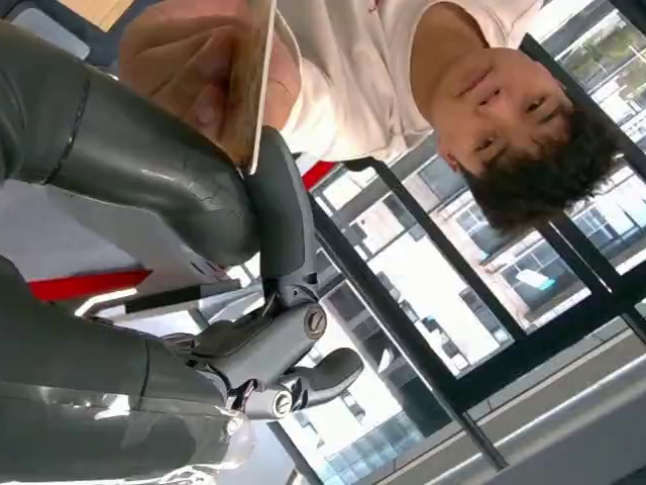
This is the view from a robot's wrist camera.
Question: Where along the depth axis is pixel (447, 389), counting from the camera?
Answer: 3297 millimeters

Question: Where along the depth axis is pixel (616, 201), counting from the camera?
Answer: 3021 millimeters

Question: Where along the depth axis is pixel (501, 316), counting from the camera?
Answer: 3242 millimeters

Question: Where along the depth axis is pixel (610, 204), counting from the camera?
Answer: 3031 millimeters

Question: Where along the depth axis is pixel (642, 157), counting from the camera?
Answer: 2955 millimeters

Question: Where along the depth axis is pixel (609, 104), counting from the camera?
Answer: 3042 millimeters

